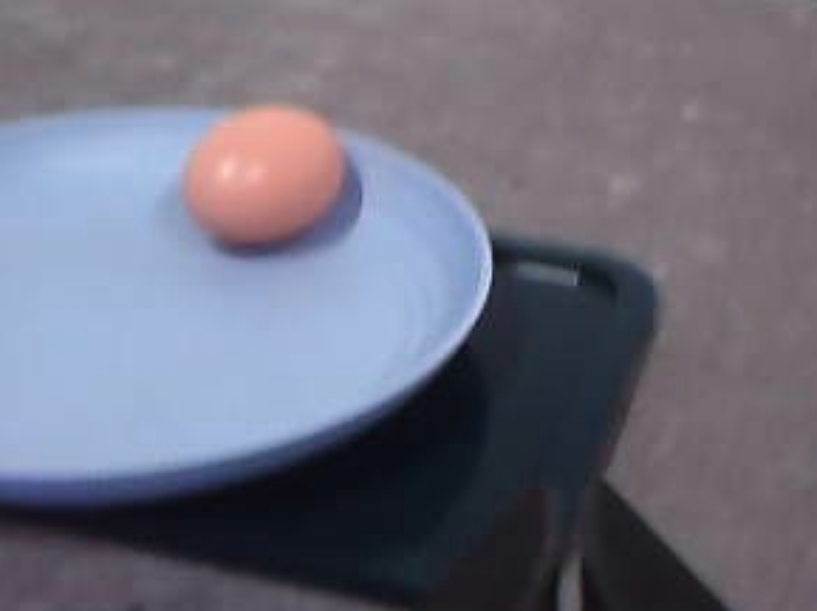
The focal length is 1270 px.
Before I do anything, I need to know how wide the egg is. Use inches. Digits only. 1.9
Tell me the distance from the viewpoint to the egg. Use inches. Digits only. 15.6
